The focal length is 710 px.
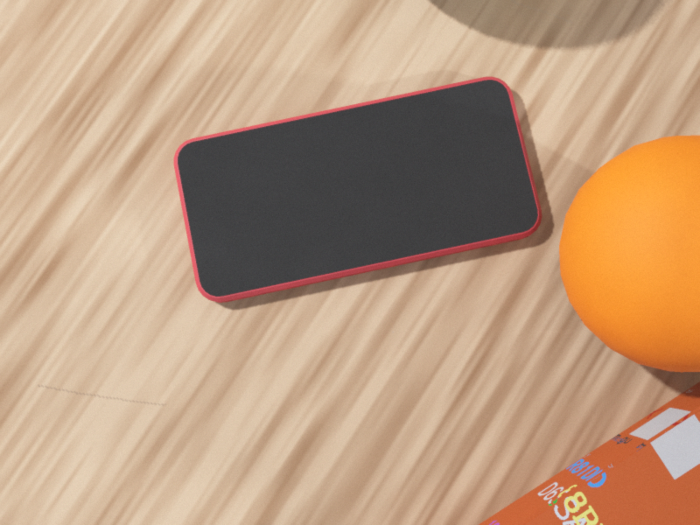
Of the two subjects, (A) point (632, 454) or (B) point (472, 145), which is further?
(B) point (472, 145)

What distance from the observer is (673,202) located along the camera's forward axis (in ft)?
0.716

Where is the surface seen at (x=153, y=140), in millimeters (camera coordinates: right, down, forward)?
(-83, -52, 298)

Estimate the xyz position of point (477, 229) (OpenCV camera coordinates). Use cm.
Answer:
(5.1, -1.3, 28.3)

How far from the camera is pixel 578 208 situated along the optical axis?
24.5 cm

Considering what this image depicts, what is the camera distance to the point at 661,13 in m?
0.301

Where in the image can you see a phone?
(355,189)

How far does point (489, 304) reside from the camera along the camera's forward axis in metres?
0.288

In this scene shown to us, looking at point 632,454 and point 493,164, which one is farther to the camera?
point 493,164

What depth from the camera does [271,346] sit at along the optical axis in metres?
0.287

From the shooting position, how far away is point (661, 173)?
0.224 metres

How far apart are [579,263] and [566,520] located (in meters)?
0.092

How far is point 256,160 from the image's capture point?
0.288 m

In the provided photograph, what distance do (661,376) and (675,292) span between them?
0.263ft

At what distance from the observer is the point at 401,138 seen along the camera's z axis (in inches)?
11.35

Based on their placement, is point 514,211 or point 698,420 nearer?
point 698,420

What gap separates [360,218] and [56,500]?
0.165 m

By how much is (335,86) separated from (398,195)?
0.056 m
